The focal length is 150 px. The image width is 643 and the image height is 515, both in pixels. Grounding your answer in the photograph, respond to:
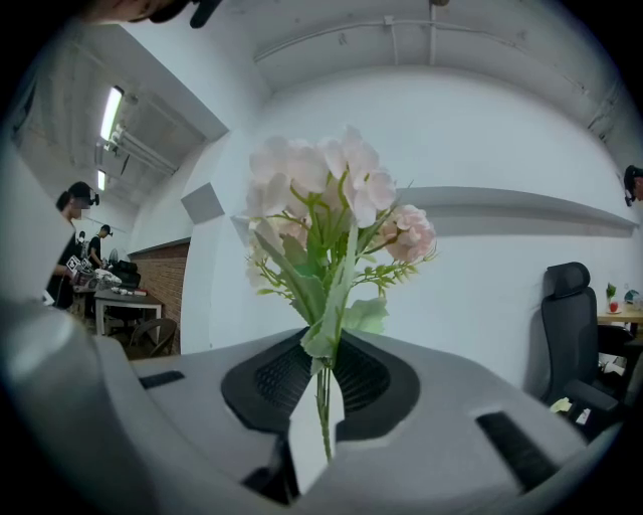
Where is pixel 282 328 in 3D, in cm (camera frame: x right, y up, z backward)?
(-19.9, -36.2, -69.1)

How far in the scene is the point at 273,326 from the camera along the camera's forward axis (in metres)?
0.710

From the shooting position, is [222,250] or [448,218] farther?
[222,250]

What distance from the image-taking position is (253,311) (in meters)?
0.767

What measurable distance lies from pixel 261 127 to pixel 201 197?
698 mm

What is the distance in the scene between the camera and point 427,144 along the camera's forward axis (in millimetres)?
486

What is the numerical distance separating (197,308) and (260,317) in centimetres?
37.3

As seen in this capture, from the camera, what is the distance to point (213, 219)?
777 millimetres

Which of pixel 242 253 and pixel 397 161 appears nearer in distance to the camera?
pixel 397 161

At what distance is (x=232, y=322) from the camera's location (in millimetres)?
744

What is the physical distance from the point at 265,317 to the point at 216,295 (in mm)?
284

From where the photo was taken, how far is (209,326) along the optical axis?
2.020 ft

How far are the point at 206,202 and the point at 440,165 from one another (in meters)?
1.173

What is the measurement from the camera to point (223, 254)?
73.7 centimetres

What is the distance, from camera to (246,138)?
85.7 cm

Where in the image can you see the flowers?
(332, 202)

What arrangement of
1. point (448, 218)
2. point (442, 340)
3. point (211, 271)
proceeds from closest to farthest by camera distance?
point (442, 340) → point (448, 218) → point (211, 271)

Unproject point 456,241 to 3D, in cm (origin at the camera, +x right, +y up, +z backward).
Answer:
(56.2, 5.5, -51.8)
